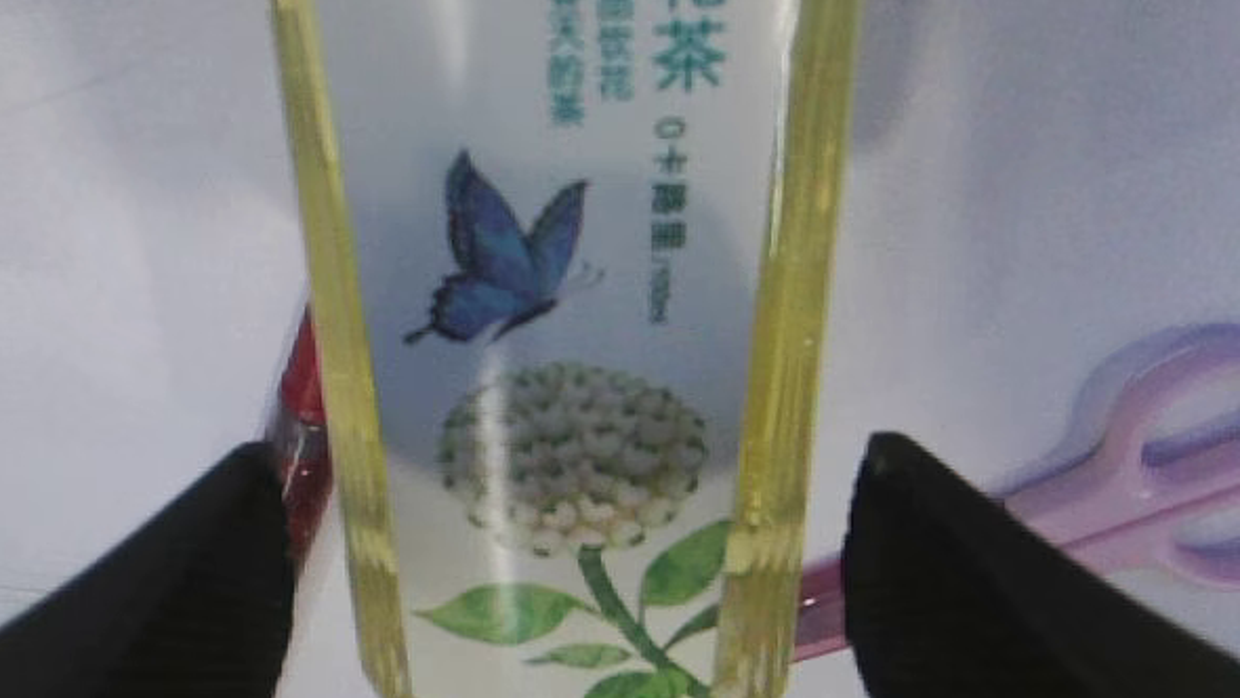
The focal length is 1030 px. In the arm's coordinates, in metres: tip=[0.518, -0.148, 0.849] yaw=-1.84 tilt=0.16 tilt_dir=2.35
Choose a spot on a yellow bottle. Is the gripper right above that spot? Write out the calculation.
Yellow bottle: pixel (564, 5)
Spot straight below the gripper: (561, 466)
Error right in the image ≈ 0.001 m
Error up in the image ≈ 0.058 m
Image right, in the arm's axes = (cos(yaw), sin(yaw)) = (cos(-1.84), sin(-1.84)) = (-0.266, -0.964)
Image up, in the arm's axes = (-sin(yaw), cos(yaw)) = (0.964, -0.266)
Move = error right × image right + error up × image up = 0.001 × (-0.266, -0.964) + 0.058 × (0.964, -0.266) = (0.056, -0.016) m
Goal = tip + move = (0.518, -0.148) + (0.056, -0.016) = (0.574, -0.164) m
Length of the move = √(0.056² + (-0.016)²) = 0.058 m
Lined up (within 0.02 m)? 0.058 ≥ 0.02, so no
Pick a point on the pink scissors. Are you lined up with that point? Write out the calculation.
Pink scissors: pixel (1117, 509)
Spot straight below the gripper: (561, 466)
Error right in the image ≈ 0.095 m
Error up in the image ≈ -0.047 m
Image right, in the arm's axes = (cos(yaw), sin(yaw)) = (cos(-1.84), sin(-1.84)) = (-0.266, -0.964)
Image up, in the arm's axes = (-sin(yaw), cos(yaw)) = (0.964, -0.266)
Move = error right × image right + error up × image up = 0.095 × (-0.266, -0.964) + (-0.047) × (0.964, -0.266) = (-0.071, -0.079) m
Goal = tip + move = (0.518, -0.148) + (-0.071, -0.079) = (0.447, -0.227) m
Length of the move = √((-0.071)² + (-0.079)²) = 0.106 m
Lined up (within 0.02 m)? 0.106 ≥ 0.02, so no
